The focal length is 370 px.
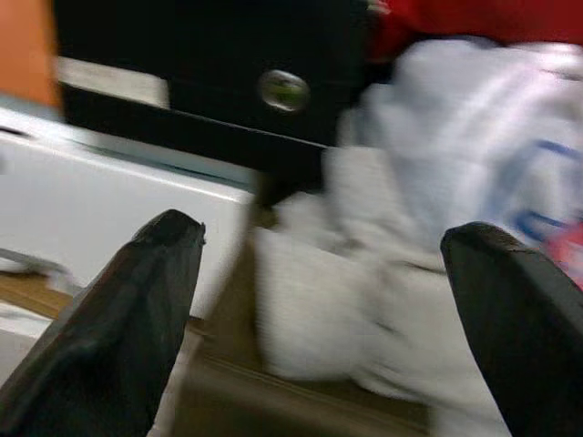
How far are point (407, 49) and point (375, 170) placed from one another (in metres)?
0.167

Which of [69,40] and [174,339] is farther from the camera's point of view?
[69,40]

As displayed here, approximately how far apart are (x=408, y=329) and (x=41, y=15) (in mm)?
291

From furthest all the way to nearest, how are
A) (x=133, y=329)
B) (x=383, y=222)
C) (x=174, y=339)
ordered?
1. (x=383, y=222)
2. (x=174, y=339)
3. (x=133, y=329)

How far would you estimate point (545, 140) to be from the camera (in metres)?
0.249

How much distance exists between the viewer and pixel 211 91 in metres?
0.241

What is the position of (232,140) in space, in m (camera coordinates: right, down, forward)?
(-0.041, -0.051, 0.257)

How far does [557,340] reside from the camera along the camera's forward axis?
0.197 ft

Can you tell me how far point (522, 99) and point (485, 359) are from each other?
0.258 m

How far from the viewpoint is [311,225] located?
27.3 centimetres

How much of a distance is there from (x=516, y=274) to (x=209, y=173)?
0.827ft

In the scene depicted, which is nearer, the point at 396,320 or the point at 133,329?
the point at 133,329

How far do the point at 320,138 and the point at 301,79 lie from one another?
4.0cm

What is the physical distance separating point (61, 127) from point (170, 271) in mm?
282

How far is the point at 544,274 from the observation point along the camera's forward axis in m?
0.069

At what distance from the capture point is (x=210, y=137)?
0.258 m

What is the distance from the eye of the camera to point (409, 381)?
0.572 feet

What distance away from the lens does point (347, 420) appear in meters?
0.189

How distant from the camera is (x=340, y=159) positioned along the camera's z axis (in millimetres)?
252

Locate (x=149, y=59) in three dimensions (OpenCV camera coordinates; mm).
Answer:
(-90, -99, 236)

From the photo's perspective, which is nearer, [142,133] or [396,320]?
[396,320]

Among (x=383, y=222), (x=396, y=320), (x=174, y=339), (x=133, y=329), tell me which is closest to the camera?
(x=133, y=329)

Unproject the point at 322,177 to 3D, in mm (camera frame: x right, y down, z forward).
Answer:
(22, -26, 264)
